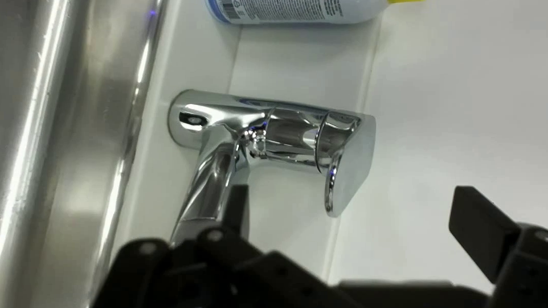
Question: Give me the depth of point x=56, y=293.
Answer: 14.8 inches

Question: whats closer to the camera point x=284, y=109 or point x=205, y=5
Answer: point x=284, y=109

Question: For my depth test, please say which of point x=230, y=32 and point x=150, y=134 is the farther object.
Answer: point x=230, y=32

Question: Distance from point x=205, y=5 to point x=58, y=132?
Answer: 7.5 inches

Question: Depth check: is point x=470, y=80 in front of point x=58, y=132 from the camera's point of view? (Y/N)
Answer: Y

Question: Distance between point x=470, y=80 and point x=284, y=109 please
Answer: 6.2 inches

